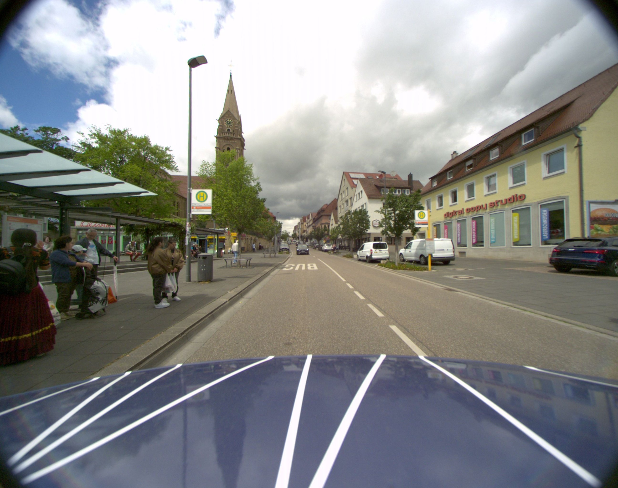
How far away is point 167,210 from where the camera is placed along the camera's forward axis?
1319 inches

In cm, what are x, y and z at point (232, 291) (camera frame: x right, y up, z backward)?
(-258, -148, -716)

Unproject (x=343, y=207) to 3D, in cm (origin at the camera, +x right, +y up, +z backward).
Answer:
(782, 922, -5130)

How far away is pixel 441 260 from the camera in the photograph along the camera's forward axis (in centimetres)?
1380

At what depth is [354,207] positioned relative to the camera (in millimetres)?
42288

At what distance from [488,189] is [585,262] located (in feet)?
36.9

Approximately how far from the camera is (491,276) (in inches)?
397

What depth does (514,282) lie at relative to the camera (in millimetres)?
8459

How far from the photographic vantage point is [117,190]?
3809 mm

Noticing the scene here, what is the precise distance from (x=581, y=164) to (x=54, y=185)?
20.9 metres

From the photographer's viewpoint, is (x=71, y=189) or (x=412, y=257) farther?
(x=412, y=257)

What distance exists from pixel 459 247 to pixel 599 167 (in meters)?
10.2

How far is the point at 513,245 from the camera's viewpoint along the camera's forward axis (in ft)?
51.5

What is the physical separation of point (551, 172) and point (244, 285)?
63.2 feet

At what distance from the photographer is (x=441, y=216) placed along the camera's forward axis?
918 inches

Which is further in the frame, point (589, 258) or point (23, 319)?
point (589, 258)

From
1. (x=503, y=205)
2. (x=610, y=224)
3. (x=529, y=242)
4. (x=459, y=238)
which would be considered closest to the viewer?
(x=610, y=224)

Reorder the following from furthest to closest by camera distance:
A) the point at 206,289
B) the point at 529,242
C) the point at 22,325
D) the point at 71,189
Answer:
1. the point at 529,242
2. the point at 206,289
3. the point at 71,189
4. the point at 22,325

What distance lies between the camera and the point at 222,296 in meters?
6.45

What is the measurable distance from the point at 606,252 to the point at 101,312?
15968mm

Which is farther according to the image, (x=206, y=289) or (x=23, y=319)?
(x=206, y=289)

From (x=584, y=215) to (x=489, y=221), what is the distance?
5.84 meters

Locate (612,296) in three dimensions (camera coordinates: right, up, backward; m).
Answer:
(8.57, -1.42, -6.16)
